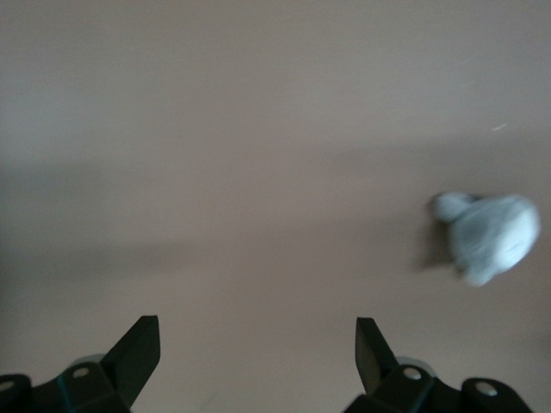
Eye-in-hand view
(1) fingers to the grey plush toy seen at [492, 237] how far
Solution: approx 12.1 in
